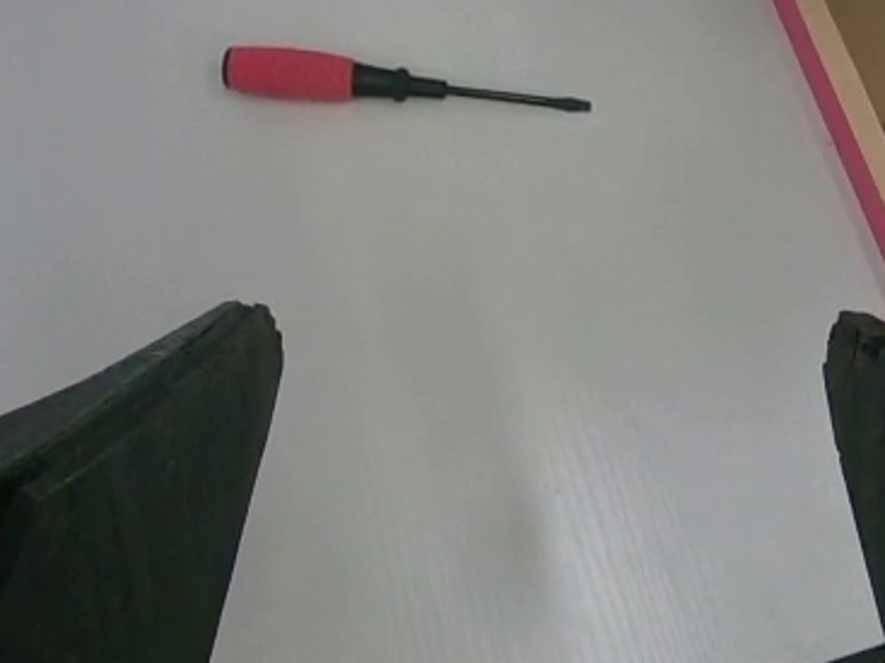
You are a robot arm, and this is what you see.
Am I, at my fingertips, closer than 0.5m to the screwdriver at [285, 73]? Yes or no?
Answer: Yes
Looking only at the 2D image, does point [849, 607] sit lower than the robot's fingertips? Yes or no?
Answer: Yes
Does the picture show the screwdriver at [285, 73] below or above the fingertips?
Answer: Above
